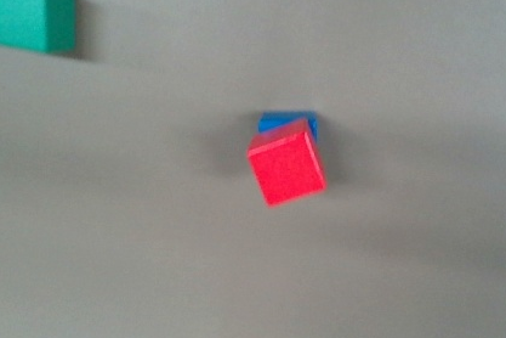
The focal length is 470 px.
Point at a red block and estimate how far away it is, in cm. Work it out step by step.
Position in the image: (285, 163)
Edges: (254, 175), (318, 153)
Span in the image = sqrt((318 - 254)**2 + (175 - 153)**2) = 68 px
Real span ~ 5.3 cm
Distance from the camera = focal length * real span / span in the image = 470 * 5.3 / 68 = 36.6 cm
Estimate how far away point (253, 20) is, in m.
0.407
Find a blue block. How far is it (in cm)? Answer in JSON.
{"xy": [272, 122], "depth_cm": 40.3}
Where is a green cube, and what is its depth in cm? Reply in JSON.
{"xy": [29, 16], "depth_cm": 36.6}
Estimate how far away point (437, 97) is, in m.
0.427
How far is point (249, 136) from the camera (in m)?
0.445
